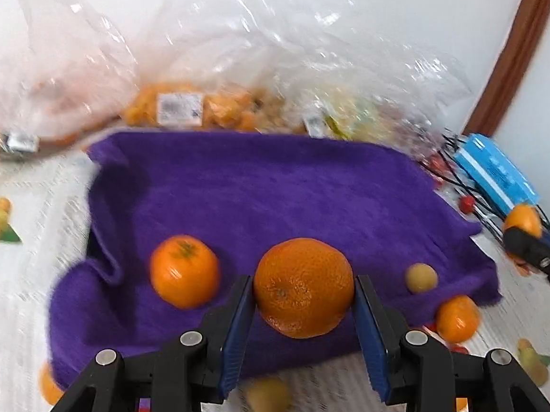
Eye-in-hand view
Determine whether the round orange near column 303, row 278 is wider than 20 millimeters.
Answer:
Yes
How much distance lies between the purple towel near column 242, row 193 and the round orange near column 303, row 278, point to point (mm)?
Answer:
About 179 millimeters.
